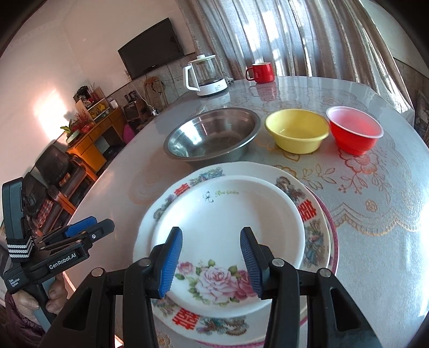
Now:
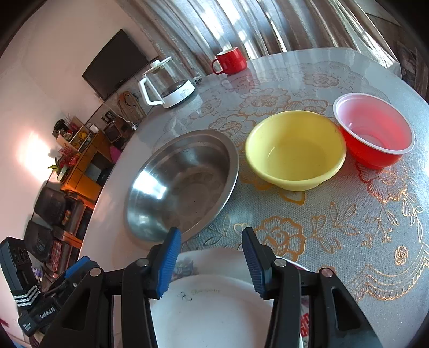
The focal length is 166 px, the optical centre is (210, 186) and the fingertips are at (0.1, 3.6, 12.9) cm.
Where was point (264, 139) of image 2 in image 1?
[278, 122]
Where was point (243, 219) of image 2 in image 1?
[255, 164]
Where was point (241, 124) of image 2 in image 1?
[262, 116]
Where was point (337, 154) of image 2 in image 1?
[324, 133]
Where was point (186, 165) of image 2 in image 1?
[220, 129]
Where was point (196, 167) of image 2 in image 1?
[227, 131]
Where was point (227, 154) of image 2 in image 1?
[254, 121]
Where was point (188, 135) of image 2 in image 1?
[229, 109]
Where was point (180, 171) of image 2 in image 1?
[215, 131]
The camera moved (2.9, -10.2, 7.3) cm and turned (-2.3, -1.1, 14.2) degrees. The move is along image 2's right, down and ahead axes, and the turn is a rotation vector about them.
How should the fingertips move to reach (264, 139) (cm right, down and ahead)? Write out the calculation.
In image 1: (278, 122)
Lens distortion: too large to triangulate
Depth ≈ 19.6 cm
Right of the camera ≈ 6.9 cm
Down from the camera ≈ -6.0 cm
Offset = (right, down, depth) - fingertips = (6.9, -6.0, 19.6) - (0.1, 3.6, 12.9) = (6.8, -9.6, 6.7) cm
If I closed now, would that point be between the fingertips? no
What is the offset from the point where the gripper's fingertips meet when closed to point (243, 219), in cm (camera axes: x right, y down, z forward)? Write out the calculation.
In image 1: (255, 164)
Lens distortion: small
Without the rotation = (255, 164) rotated by (2.3, 1.1, -14.2) degrees = (251, 146)
Shift in y = 146 - 219 = -73 px
Pixels from centre = 146 - 186 = -40 px
Depth = (focal length · move down - pixels from centre · move ahead) / shift = (166 · (-10.2) - (-40) · 7.3) / (-73) = (-1693.2 - (-292)) / (-73) = -1401.2 / (-73) = 19.2 cm
Right of the camera = (x - centre x) · depth / focal length = (243 - 210) · 19.2 / 166 = 3.8 cm
Down from the camera = (y - centre y) · depth / focal length = (219 - 186) · 19.2 / 166 = 3.8 cm
Offset = (right, down, depth) - fingertips = (3.8, 3.8, 19.2) - (0.1, 3.6, 12.9) = (3.7, 0.2, 6.3) cm
If I closed now, would that point be between the fingertips? no
